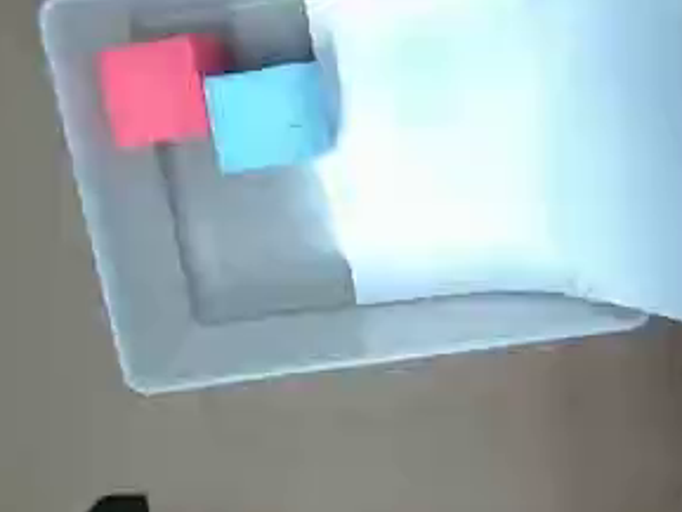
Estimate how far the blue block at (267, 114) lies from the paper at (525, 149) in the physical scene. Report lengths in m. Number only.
0.171
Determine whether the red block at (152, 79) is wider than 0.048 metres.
yes
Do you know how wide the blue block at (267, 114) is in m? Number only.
0.076
